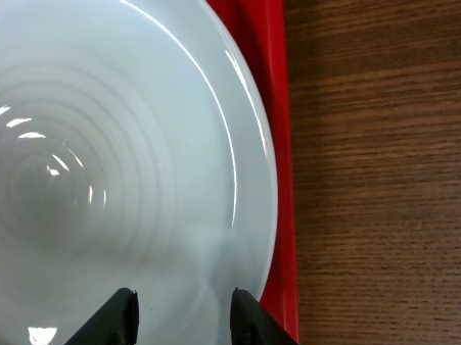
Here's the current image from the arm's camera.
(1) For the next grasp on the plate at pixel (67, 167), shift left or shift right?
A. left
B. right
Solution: A
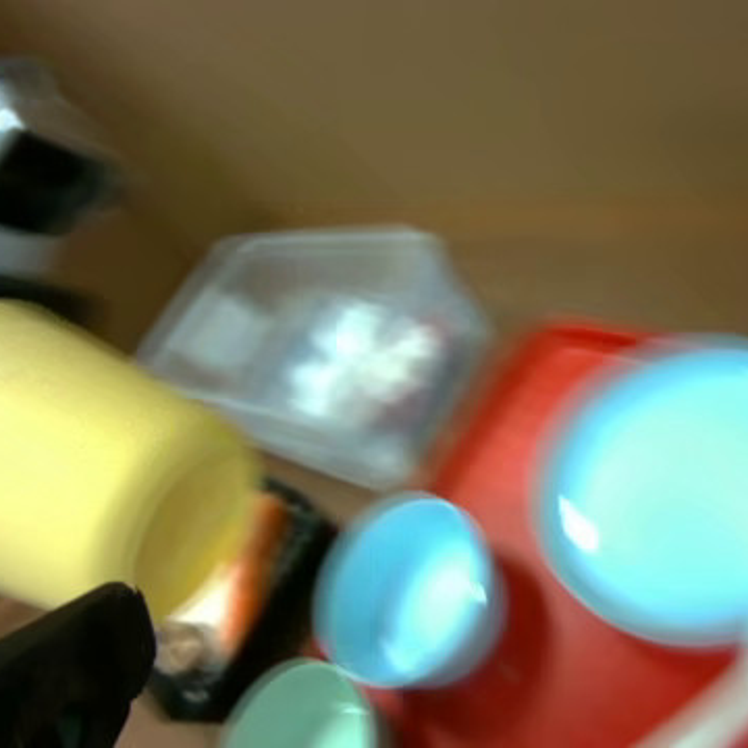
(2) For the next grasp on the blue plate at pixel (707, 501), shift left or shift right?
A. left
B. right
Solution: B
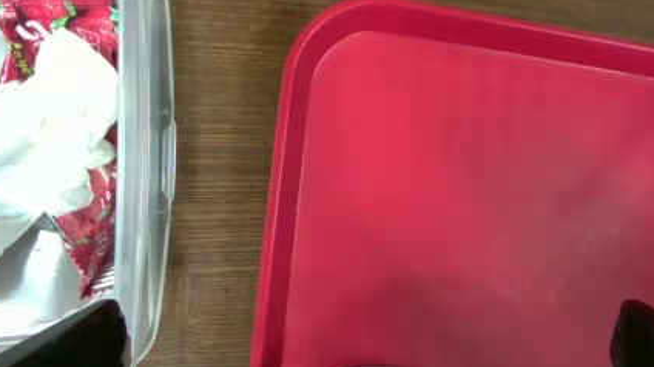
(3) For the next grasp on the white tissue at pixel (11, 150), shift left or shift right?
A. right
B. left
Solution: B
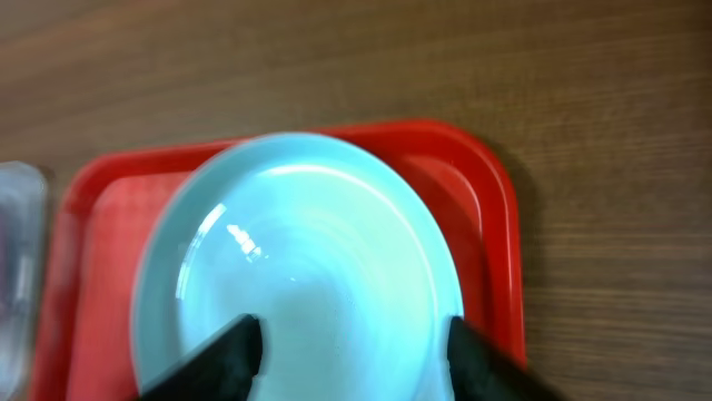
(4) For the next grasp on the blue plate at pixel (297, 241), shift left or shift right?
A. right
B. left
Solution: B
